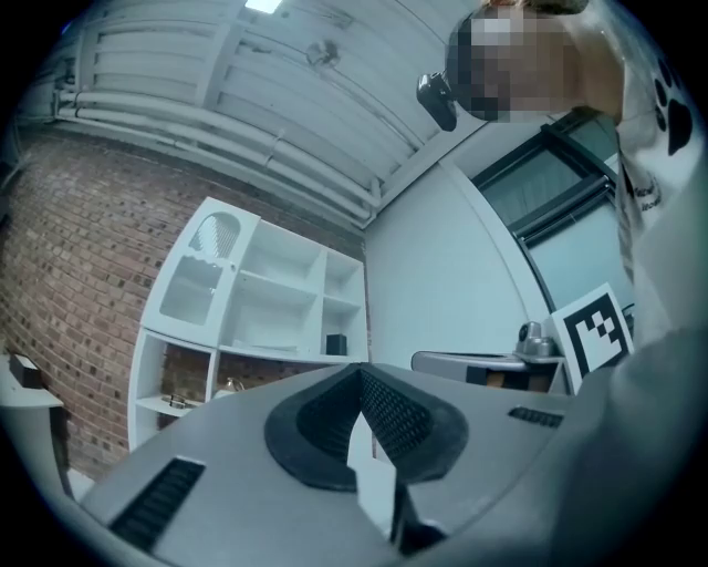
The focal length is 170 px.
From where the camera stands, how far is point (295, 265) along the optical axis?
1.10 m

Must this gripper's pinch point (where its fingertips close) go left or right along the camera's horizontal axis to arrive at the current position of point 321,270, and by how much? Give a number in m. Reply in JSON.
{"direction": "left", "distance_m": 0.195}

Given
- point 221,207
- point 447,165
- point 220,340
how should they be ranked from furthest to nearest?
point 447,165
point 221,207
point 220,340

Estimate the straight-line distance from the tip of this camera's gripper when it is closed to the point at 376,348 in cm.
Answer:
123.8

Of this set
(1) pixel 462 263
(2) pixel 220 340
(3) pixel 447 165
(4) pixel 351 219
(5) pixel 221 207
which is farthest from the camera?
(4) pixel 351 219

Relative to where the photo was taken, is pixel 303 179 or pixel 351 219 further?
pixel 351 219

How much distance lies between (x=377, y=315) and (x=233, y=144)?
5.772ft

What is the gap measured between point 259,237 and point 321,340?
719mm

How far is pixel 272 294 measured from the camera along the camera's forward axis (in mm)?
823

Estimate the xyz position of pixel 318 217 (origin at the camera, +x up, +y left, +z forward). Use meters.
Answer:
(0.639, 0.358, 1.558)

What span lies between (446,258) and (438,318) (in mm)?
386

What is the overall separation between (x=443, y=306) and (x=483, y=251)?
0.40m

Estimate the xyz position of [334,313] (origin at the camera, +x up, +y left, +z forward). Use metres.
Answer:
(-0.208, 0.132, 1.090)

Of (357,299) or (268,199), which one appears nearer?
(357,299)

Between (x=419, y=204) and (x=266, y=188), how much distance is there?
1.36 m

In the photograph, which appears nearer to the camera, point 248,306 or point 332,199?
point 248,306

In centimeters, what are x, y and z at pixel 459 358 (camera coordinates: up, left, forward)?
(-6.0, -8.3, 11.3)

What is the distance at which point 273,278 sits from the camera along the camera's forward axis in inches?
38.11

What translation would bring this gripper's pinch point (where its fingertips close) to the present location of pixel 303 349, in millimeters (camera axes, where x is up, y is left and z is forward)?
(-290, 269, 696)

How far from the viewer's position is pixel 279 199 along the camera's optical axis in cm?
134.2

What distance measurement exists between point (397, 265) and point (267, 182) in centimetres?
133.7

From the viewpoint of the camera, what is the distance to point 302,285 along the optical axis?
1.07m

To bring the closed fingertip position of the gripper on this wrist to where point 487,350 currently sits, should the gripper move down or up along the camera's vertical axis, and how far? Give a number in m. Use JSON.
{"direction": "down", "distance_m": 0.278}

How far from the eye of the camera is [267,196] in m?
1.27

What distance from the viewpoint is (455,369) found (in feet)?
0.36

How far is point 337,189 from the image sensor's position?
137.5 cm

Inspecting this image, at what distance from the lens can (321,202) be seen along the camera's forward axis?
55.30 inches
